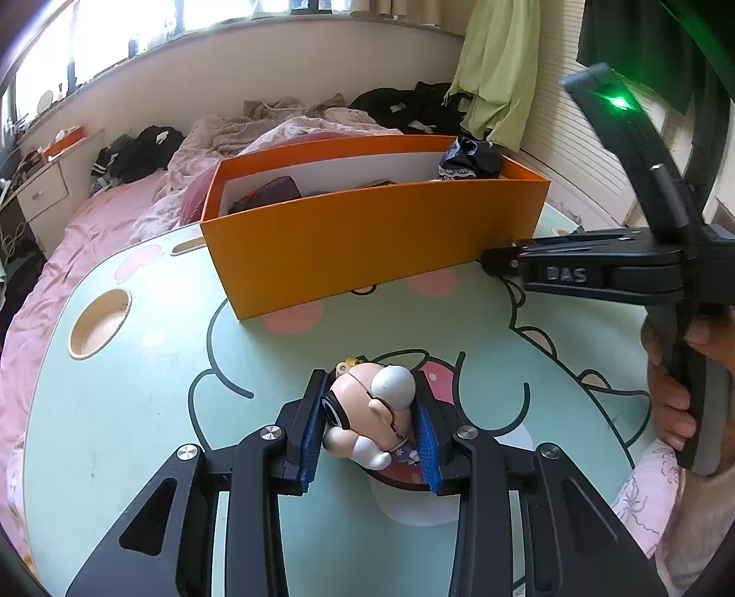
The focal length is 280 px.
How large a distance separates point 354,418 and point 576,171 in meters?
1.07

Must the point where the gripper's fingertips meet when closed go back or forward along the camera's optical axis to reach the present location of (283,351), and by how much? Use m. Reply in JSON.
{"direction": "forward", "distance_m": 0.022}

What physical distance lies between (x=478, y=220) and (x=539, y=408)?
0.13 meters

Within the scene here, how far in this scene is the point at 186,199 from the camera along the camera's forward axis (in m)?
0.34

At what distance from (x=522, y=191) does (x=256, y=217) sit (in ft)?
0.59

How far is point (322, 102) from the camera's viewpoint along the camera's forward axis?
3.391 ft

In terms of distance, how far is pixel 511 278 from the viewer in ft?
0.64

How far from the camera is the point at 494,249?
0.19 m

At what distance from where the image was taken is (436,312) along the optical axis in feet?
0.56

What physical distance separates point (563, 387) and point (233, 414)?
18.4cm

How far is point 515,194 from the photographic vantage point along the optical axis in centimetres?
17.0

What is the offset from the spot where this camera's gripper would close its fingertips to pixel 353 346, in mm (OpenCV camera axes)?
(-5, -14, 25)

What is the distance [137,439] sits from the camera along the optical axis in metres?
0.11

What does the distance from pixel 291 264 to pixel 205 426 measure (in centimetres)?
9.9

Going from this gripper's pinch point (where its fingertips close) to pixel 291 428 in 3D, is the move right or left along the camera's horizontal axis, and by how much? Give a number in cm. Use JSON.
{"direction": "left", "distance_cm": 2.2}

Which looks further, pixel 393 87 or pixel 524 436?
pixel 393 87

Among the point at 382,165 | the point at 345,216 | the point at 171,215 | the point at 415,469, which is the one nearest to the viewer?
the point at 415,469

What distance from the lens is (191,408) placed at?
0.412ft

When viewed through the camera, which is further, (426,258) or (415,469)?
(426,258)

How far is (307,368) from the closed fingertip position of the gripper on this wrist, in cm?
3.3

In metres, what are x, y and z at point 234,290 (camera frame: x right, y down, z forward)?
(-0.073, -0.010, 0.150)

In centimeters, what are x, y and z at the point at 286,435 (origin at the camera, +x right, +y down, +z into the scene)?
(-2.3, 3.8, 7.7)

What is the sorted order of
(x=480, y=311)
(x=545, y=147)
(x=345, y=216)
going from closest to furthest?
1. (x=345, y=216)
2. (x=480, y=311)
3. (x=545, y=147)

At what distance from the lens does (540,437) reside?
11.3 centimetres

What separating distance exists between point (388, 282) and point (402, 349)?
5.5 cm

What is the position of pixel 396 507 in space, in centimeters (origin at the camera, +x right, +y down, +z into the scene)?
(1.4, 8.4, 9.7)

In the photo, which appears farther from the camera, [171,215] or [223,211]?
[171,215]
